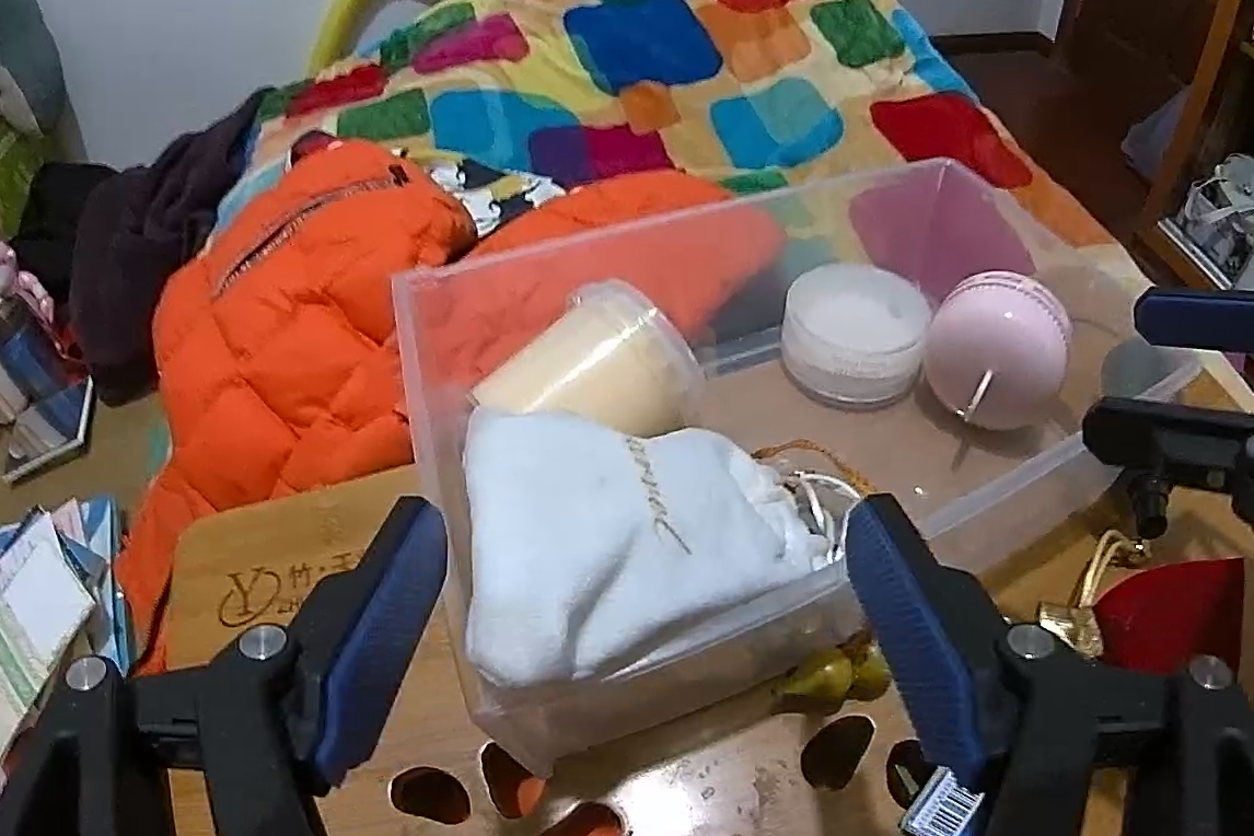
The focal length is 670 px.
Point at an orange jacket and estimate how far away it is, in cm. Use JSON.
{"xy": [288, 347], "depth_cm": 31.3}
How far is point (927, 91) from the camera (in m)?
0.674
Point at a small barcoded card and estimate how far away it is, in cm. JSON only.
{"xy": [944, 812], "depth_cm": 14.7}
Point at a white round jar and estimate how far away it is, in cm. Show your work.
Location: (851, 336)
Edge pixels: (782, 326), (925, 346)
Apparent size = √((925 − 782)² + (346 − 326)²) = 144 px
True size ≈ 6.1 cm
Depth = focal length × true size ÷ apparent size = 670 × 6.1 ÷ 144 = 28.4 cm
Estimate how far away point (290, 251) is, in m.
0.349
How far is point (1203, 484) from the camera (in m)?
0.111
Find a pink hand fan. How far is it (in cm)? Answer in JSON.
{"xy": [999, 352], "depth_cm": 22.9}
